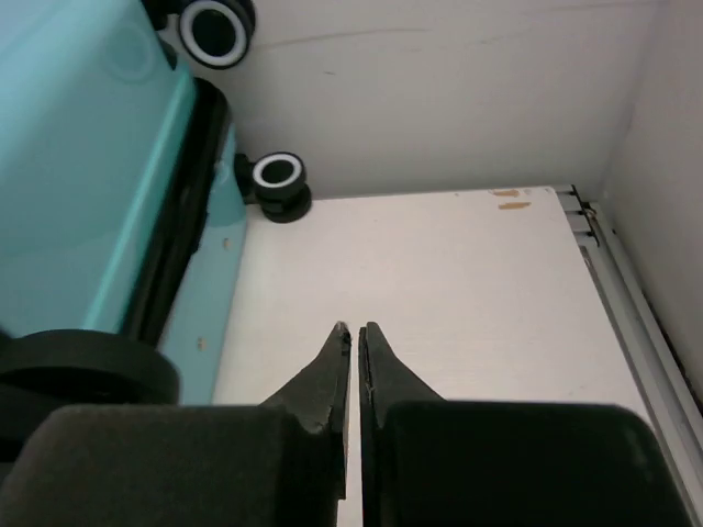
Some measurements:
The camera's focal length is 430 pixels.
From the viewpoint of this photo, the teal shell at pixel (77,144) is 21.7 cm away.
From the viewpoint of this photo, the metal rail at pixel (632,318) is 32.9 cm away.
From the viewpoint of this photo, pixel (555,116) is 40.8 cm away.
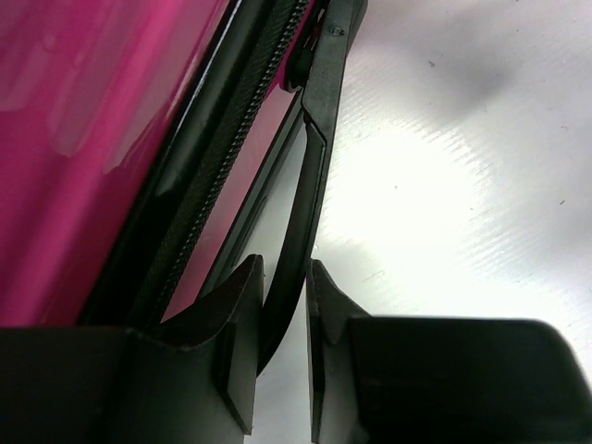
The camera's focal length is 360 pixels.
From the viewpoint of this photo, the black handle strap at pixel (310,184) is 12.6 cm away.
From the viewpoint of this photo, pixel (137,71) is 8.6 cm away.
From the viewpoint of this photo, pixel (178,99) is 9.7 cm away.
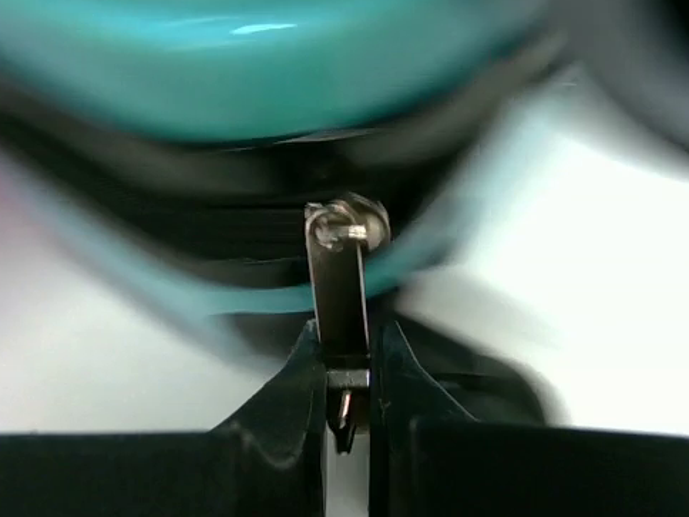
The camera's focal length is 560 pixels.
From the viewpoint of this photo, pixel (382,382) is 10.2 cm away.
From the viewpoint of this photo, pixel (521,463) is 3.4 cm away.
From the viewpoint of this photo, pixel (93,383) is 23.1 cm away.
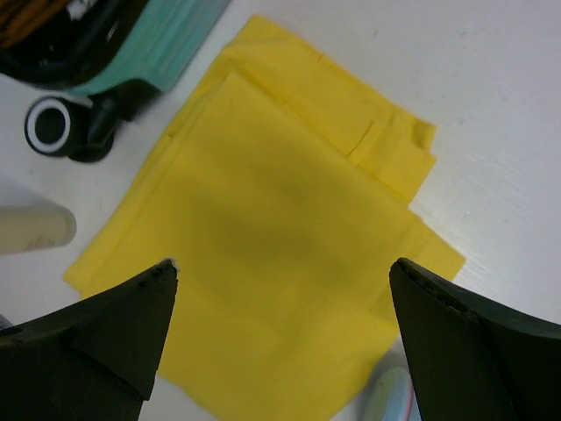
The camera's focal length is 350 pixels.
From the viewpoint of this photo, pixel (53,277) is 35.4 cm away.
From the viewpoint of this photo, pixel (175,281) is 14.9 cm away.
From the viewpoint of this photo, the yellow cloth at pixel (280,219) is 28.8 cm away.
